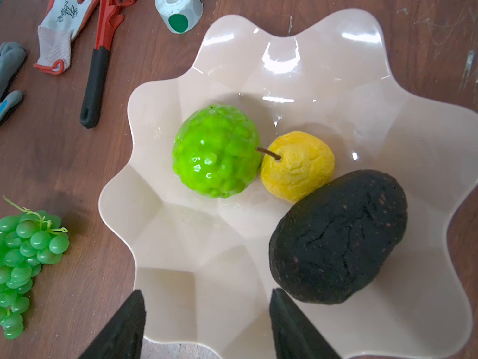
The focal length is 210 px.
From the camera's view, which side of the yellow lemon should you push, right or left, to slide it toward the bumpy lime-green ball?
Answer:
right
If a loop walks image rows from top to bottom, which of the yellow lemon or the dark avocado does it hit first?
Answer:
the yellow lemon
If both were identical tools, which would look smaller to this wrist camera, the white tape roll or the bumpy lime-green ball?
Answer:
the white tape roll
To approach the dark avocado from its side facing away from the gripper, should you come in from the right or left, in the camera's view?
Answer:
right
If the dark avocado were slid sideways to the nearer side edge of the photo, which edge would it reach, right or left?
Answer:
right
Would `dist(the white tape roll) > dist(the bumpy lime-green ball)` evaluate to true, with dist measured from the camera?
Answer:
yes
